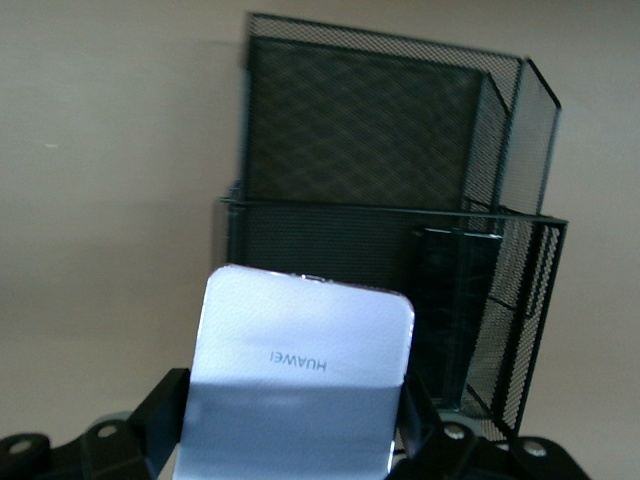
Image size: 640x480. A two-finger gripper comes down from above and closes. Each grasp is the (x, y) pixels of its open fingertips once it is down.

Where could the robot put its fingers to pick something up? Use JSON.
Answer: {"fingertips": [[228, 130], [261, 133]]}

